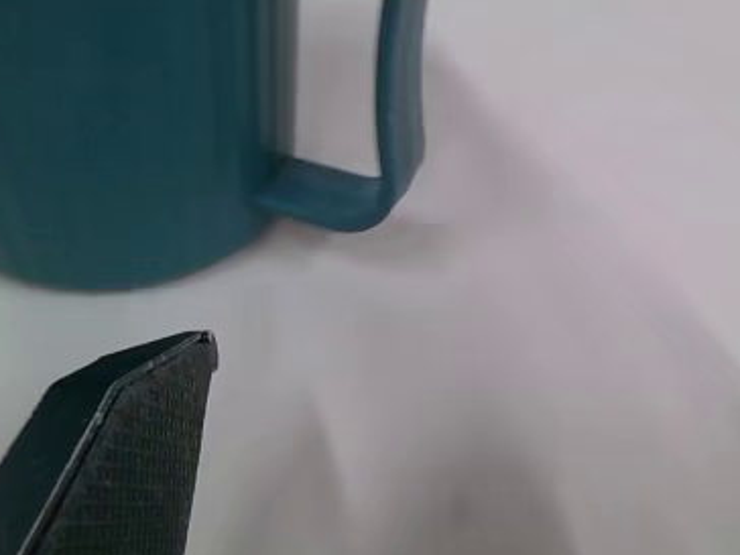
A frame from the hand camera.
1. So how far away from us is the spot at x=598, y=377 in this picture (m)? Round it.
0.15 meters
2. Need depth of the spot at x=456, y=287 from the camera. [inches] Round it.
6 inches
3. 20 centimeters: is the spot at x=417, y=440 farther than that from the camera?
No
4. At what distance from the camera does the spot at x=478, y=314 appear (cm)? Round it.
16 centimeters
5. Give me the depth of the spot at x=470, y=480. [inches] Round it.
5 inches
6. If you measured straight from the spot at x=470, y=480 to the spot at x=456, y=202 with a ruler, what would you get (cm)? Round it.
7 centimeters
